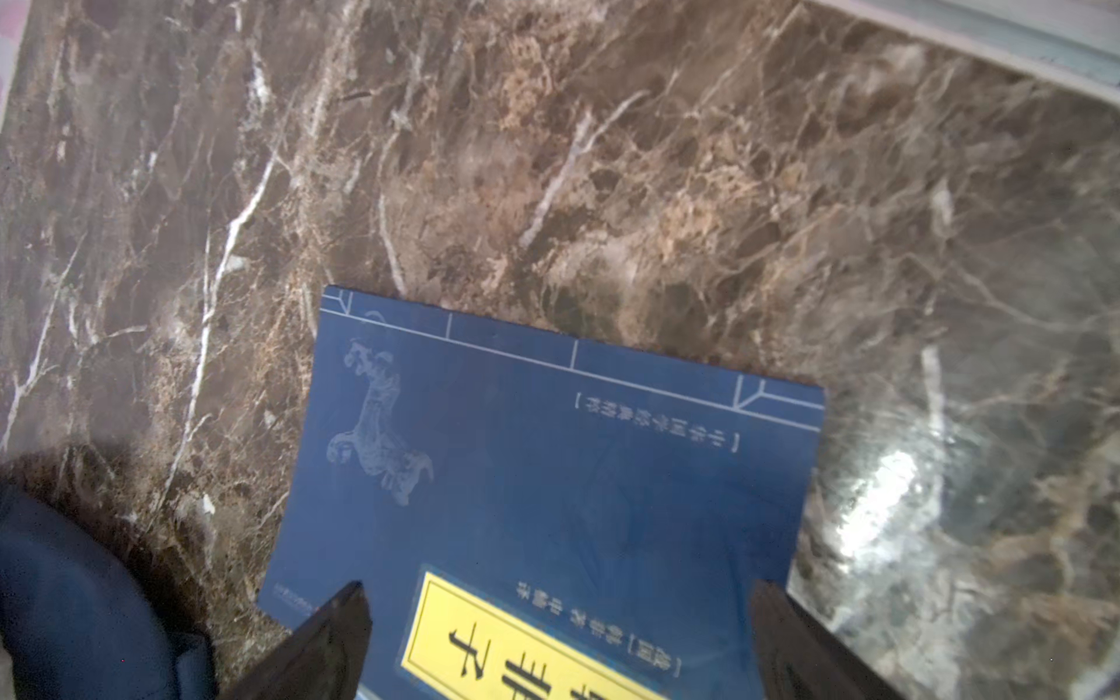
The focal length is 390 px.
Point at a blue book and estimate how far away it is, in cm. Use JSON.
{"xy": [554, 492], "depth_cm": 13.0}
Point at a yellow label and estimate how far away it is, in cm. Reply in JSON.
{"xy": [480, 654], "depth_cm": 13.2}
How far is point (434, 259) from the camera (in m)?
0.16
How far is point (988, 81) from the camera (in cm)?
9.7
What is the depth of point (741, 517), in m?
0.11
